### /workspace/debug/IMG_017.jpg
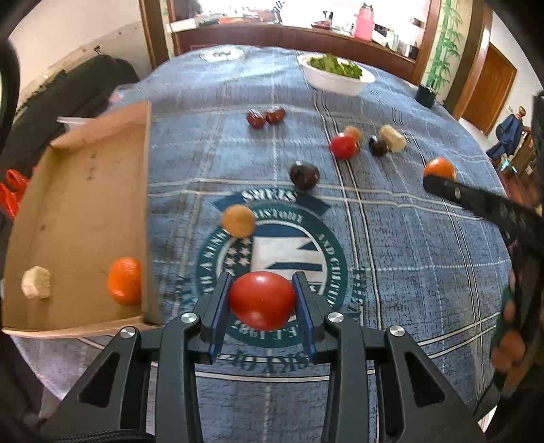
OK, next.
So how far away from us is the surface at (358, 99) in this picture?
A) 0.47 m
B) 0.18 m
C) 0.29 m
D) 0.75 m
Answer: C)
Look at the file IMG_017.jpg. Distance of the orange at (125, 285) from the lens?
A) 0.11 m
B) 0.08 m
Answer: A)
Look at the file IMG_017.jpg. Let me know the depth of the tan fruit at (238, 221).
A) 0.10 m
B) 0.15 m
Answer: B)
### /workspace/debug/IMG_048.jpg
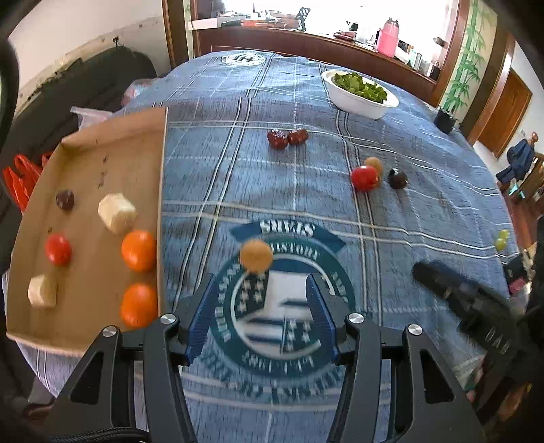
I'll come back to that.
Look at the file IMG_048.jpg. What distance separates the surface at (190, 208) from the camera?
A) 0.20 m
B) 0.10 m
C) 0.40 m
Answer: A)
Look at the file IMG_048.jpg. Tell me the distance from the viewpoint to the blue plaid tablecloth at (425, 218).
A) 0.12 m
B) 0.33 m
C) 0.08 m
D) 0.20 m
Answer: D)
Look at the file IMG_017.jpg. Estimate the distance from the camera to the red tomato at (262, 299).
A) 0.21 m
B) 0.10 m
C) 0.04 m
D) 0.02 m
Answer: B)
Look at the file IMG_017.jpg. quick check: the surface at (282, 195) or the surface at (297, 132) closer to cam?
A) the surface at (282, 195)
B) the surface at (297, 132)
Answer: A)
